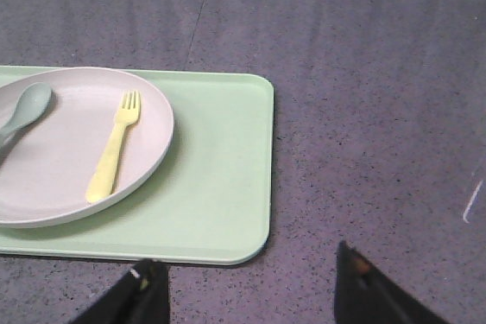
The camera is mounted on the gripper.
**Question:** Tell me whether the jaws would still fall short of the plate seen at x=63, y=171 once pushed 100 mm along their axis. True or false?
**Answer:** True.

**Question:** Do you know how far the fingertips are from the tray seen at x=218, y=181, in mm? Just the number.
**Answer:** 285

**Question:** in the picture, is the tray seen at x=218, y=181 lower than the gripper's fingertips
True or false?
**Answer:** False.

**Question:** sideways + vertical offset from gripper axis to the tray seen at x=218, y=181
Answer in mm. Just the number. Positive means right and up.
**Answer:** [-26, -79]

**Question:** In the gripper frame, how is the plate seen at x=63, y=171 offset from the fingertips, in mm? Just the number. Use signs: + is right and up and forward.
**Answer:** [-175, -74, 283]

